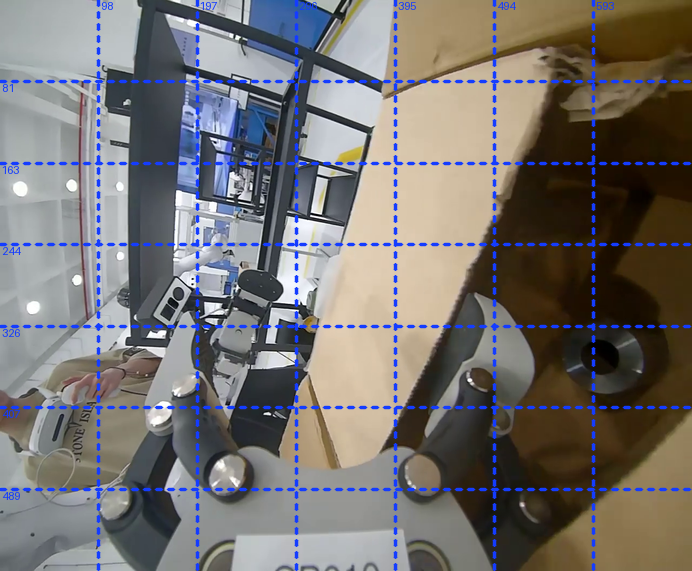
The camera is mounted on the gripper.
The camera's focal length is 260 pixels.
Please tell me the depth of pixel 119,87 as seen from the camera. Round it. around 2.60 m
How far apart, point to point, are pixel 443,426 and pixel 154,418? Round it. around 0.08 m
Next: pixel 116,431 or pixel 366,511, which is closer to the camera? pixel 366,511
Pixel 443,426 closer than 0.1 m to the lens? yes
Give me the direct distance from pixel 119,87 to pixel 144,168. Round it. around 3.34 m
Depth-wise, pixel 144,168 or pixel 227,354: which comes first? pixel 227,354
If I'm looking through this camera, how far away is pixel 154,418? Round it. around 0.08 m
